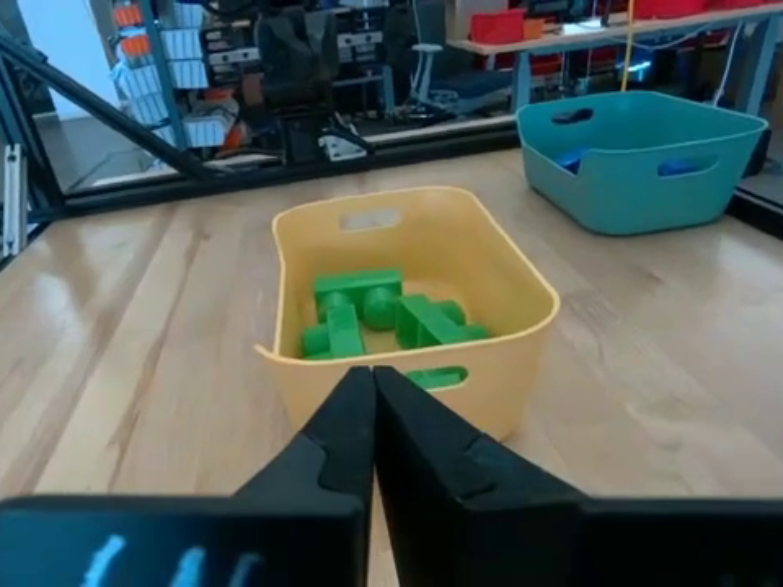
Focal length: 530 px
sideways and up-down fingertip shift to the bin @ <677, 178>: right 26.5 cm and up 0.0 cm
